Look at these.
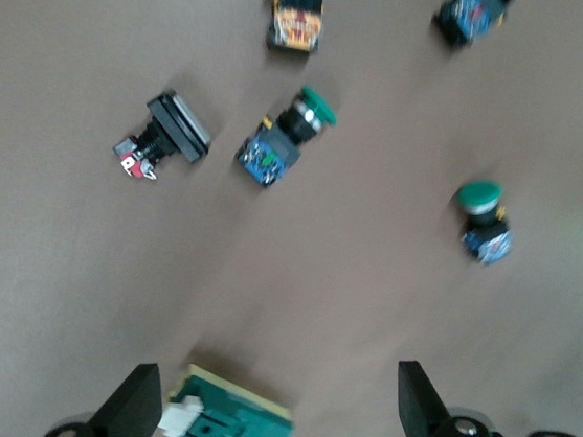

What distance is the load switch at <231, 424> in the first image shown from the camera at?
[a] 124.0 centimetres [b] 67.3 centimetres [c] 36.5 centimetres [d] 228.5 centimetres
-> c
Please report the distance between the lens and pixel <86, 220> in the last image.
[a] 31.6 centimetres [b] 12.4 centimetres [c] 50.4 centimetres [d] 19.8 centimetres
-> a
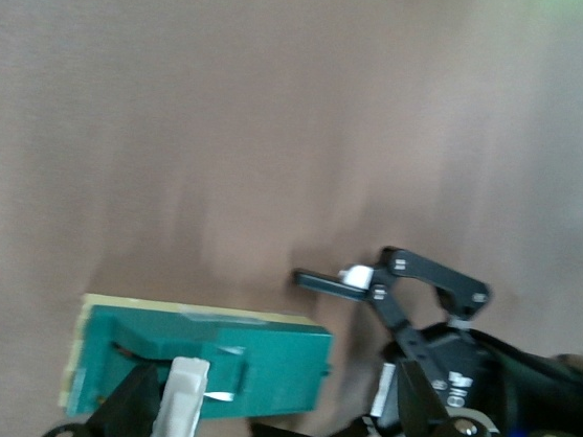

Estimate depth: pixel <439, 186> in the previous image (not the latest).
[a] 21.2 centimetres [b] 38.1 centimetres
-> b
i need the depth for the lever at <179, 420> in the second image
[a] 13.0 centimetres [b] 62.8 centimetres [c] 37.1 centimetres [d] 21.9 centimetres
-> a
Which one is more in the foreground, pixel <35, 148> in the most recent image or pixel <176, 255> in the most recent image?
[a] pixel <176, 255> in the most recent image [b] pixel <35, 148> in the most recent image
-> b
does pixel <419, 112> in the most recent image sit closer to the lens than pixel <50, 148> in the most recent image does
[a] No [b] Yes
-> a
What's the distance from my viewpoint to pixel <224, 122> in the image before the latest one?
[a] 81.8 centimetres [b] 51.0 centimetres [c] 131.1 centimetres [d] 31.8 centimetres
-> d
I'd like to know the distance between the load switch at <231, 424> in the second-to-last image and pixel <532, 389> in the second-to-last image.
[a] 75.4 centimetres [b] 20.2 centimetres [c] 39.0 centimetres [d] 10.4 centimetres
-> c
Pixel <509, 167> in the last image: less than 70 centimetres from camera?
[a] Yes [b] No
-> a
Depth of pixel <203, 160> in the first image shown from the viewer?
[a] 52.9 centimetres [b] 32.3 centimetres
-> b
